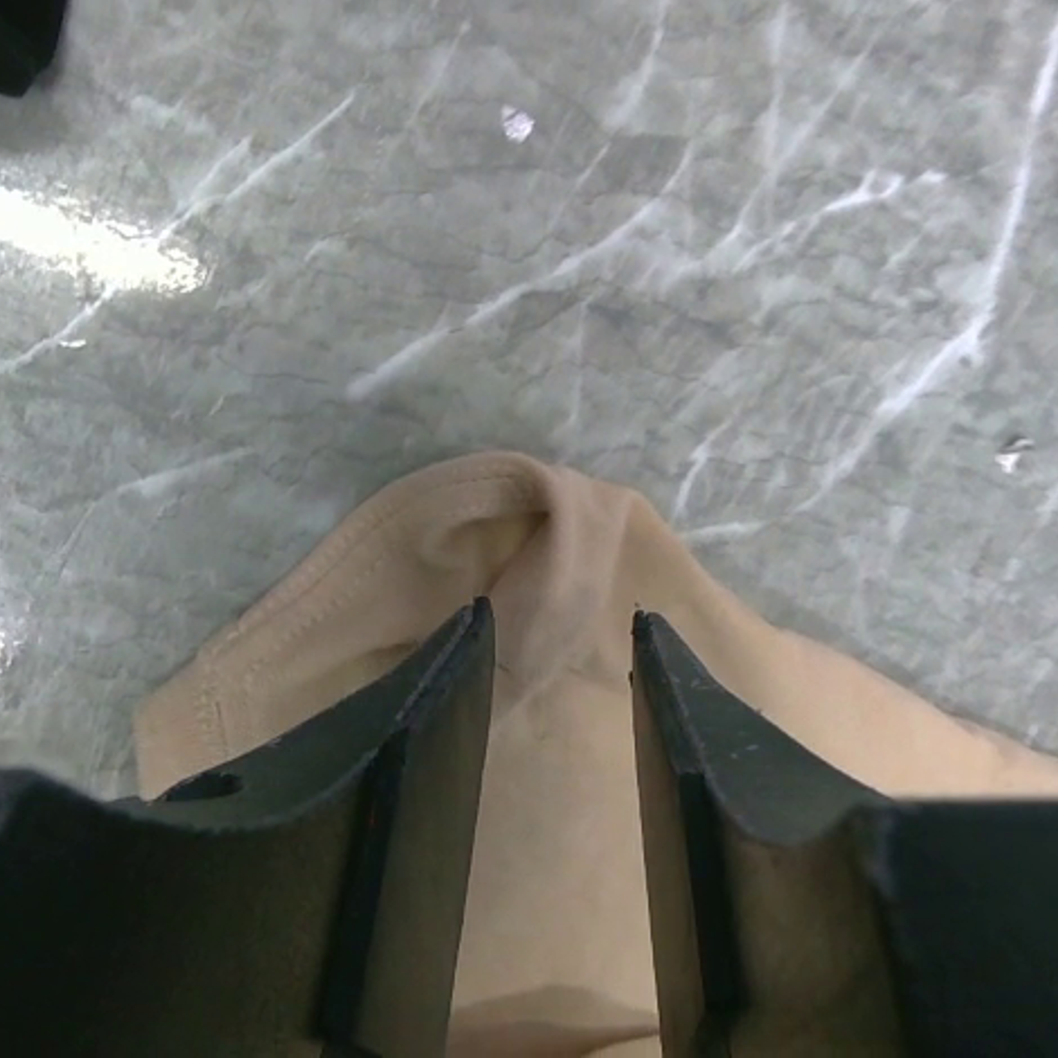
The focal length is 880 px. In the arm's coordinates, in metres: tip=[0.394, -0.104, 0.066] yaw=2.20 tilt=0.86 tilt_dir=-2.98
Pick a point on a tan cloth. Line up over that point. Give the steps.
Tan cloth: pixel (566, 550)
Spot straight below the gripper: (477, 582)
Error right in the picture: about 0.016 m
Error up in the picture: about 0.007 m
Picture right, in the arm's axes = (cos(yaw), sin(yaw)) = (cos(2.20), sin(2.20)) = (-0.589, 0.808)
Picture up, in the arm's axes = (-sin(yaw), cos(yaw)) = (-0.808, -0.589)
Move = error right * picture right + error up * picture up = 0.016 * (-0.589, 0.808) + 0.007 * (-0.808, -0.589) = (-0.015, 0.009) m
Target = tip + move = (0.394, -0.104) + (-0.015, 0.009) = (0.379, -0.095) m
Length of the move = sqrt((-0.015)^2 + 0.009^2) = 0.017 m
Lined up before the move (within 0.02 m)? 0.017 < 0.02, so yes
